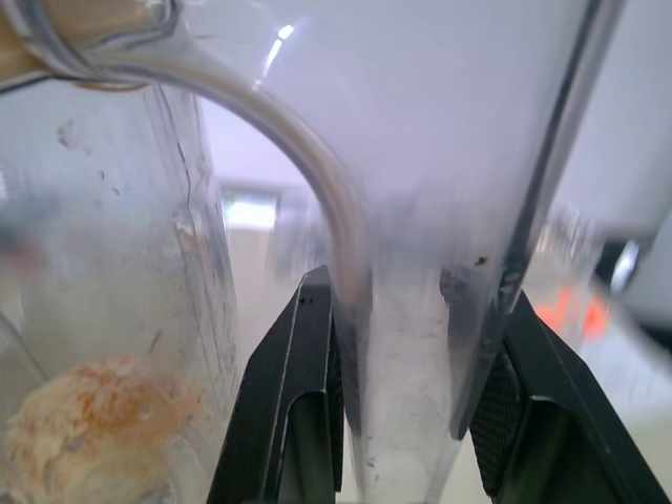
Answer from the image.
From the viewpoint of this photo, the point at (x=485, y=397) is three inches away.
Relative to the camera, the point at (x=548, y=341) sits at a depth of three inches.
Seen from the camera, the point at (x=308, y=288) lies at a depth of three inches.
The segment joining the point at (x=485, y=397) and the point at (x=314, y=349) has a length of one inch.
